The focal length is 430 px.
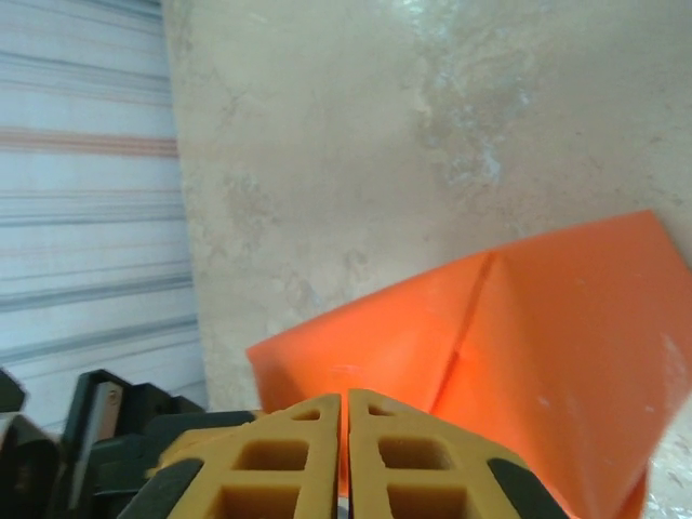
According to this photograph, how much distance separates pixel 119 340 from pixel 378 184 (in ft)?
1.718

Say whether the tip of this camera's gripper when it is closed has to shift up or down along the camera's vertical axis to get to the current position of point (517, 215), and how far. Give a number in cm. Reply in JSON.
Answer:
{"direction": "up", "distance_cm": 5.9}

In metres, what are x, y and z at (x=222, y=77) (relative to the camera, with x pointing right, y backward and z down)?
(-0.154, -0.536, -0.227)

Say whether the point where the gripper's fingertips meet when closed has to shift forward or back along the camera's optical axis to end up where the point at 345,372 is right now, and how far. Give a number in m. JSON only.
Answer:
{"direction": "forward", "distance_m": 0.055}

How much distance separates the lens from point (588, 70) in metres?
0.219

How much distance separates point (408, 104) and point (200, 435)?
25.7 centimetres

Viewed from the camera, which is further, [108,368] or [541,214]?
[108,368]

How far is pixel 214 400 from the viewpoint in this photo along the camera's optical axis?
66.8cm

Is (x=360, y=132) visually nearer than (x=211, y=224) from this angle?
Yes

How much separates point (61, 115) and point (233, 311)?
389mm

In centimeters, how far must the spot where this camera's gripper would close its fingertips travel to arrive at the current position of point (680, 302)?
16.9

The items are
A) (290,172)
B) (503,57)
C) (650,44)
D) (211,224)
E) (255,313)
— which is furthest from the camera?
(211,224)

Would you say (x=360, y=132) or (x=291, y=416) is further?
(x=360, y=132)

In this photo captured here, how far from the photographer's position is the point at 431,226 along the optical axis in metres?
0.307

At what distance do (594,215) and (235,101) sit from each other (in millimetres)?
427

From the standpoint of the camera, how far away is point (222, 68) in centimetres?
53.4

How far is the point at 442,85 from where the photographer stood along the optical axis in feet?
0.945

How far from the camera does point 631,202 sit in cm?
21.1

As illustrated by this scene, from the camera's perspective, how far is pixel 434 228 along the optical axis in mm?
306

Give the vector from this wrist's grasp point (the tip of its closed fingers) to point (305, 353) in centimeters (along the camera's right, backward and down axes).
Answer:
(-1.6, -7.4, 0.4)

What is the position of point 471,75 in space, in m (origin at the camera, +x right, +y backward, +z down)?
(0.082, -0.271, -0.116)

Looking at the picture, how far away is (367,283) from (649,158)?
0.219 metres

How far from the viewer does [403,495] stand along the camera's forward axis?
0.059m

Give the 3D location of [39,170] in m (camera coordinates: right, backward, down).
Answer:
(-0.433, -0.601, -0.123)

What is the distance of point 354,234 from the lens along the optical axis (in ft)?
1.223

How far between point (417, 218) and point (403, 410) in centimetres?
24.6

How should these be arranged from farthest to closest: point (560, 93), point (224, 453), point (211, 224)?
point (211, 224), point (560, 93), point (224, 453)
